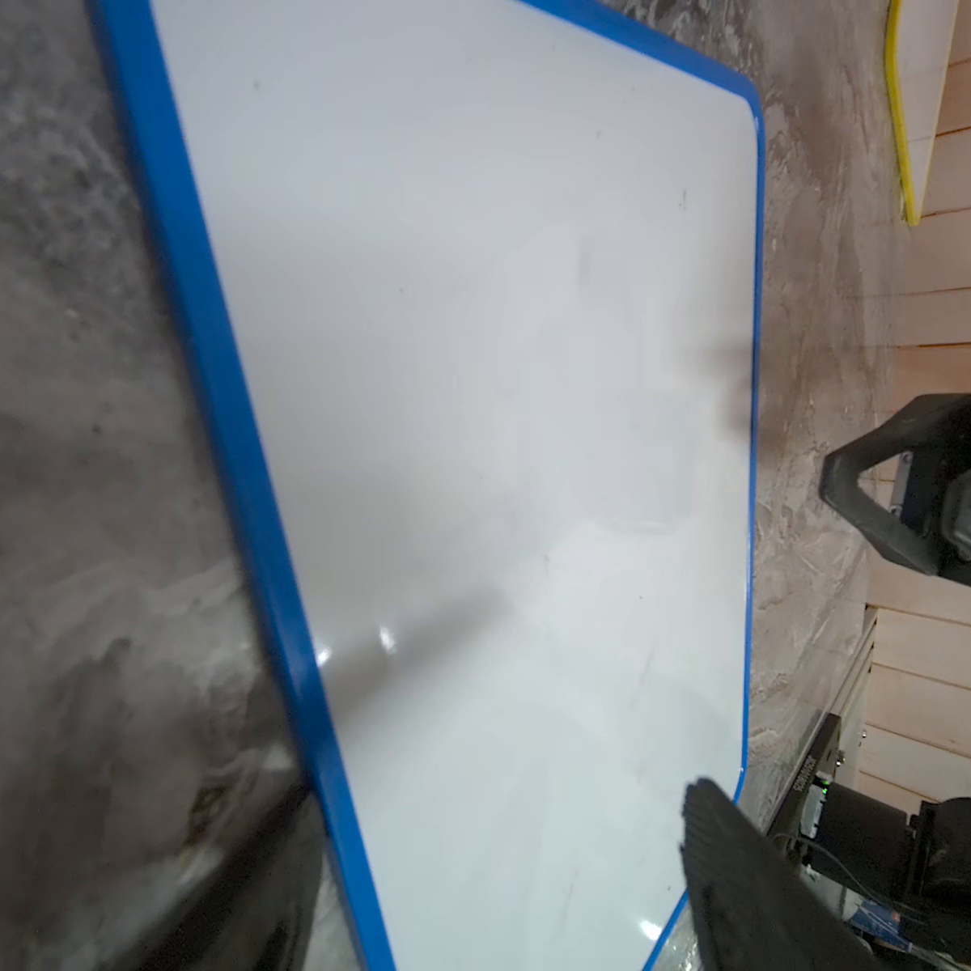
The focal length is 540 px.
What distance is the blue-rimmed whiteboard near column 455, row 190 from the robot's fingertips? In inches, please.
4.1 inches
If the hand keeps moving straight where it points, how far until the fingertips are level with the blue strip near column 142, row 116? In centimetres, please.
1.7 centimetres
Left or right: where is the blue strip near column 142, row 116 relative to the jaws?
left
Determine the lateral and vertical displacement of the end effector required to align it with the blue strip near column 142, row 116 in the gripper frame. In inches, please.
left 1.7 inches, up 3.8 inches
